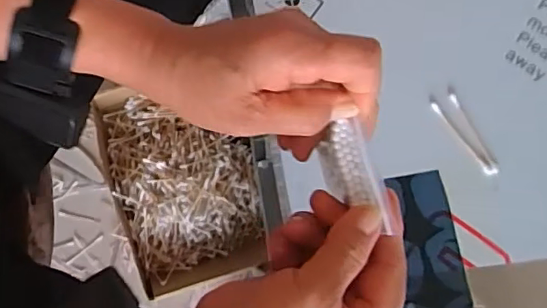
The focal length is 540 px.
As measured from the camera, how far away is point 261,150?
67.1 cm

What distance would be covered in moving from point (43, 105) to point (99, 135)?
0.58m

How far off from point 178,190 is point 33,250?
39.5cm

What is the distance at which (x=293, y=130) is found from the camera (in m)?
0.28

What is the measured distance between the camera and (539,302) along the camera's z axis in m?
0.47

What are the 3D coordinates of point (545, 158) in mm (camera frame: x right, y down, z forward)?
(212, 1, 487)

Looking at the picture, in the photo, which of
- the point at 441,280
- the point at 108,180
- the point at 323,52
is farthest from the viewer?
the point at 108,180

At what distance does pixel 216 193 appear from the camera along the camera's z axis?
827 mm

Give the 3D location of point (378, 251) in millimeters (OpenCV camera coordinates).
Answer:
(51, 49, 296)

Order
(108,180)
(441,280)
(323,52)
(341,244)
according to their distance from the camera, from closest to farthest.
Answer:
(323,52)
(341,244)
(441,280)
(108,180)

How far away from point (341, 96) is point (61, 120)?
154 millimetres

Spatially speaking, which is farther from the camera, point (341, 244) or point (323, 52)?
point (341, 244)

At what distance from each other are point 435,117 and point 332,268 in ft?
0.81

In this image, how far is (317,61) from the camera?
0.26 m

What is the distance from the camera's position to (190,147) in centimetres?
84.0

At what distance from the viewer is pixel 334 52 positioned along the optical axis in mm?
254

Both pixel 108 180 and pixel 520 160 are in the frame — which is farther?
pixel 108 180

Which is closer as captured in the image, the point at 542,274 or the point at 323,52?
the point at 323,52

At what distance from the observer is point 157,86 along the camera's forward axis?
27.4cm

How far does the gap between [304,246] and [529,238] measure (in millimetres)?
247

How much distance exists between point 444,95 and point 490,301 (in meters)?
0.16

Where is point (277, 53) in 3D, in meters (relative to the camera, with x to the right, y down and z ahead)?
(0.001, -0.047, 0.252)

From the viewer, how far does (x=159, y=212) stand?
80.2 centimetres
